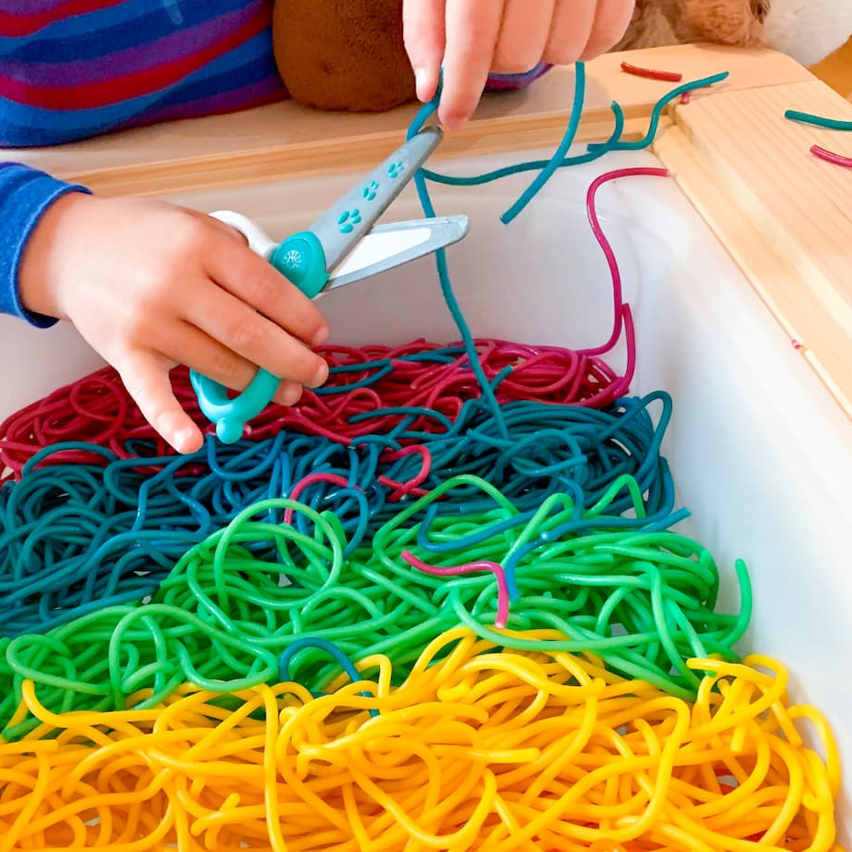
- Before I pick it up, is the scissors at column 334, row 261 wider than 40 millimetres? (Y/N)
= Y
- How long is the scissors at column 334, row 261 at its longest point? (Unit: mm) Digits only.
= 125
